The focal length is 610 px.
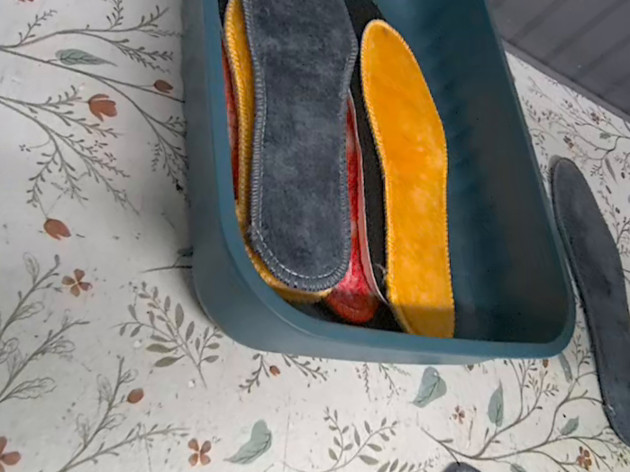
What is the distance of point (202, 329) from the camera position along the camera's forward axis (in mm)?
304

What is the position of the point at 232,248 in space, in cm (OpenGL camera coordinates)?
(-3.3, -0.5, -24.8)

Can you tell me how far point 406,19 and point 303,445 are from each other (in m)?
0.350

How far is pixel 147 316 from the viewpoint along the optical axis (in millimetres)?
292

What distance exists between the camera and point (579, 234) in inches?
21.46

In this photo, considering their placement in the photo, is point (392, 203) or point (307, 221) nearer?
point (307, 221)

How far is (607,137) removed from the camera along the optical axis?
67.4 centimetres

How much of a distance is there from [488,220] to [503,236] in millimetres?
17

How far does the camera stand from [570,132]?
2.067 ft

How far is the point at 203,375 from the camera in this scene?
296 millimetres

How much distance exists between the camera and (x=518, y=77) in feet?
2.016

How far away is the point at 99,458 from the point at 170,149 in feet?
0.509

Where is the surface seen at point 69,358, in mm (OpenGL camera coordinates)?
(-105, -50, -265)

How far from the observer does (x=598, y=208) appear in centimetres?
58.6

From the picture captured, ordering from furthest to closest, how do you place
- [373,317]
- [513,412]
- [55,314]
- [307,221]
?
[513,412], [373,317], [307,221], [55,314]

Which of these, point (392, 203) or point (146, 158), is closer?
point (146, 158)

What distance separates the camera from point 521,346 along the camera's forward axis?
325mm

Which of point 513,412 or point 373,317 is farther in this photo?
point 513,412

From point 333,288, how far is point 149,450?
4.93 inches

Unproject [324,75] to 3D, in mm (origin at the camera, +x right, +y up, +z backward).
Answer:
(7, 90, -362)

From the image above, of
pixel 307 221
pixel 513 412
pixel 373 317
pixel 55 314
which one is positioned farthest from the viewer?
pixel 513 412

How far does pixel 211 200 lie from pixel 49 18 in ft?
0.489

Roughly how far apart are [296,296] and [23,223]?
13.1 cm
